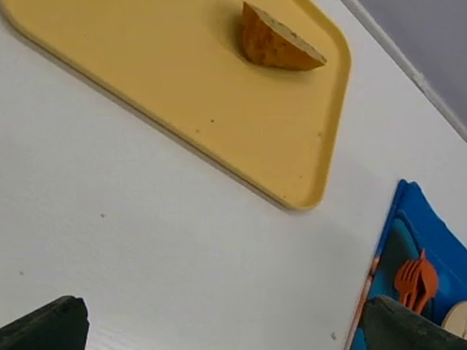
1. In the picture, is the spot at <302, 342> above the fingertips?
no
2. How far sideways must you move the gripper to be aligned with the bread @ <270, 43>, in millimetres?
right: 29 millimetres
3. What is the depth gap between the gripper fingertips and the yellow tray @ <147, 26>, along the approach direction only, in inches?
11.6 inches
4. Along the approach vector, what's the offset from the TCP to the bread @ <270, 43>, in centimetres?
32.0 centimetres
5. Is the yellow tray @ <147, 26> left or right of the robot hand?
left
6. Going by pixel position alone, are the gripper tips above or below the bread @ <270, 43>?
below
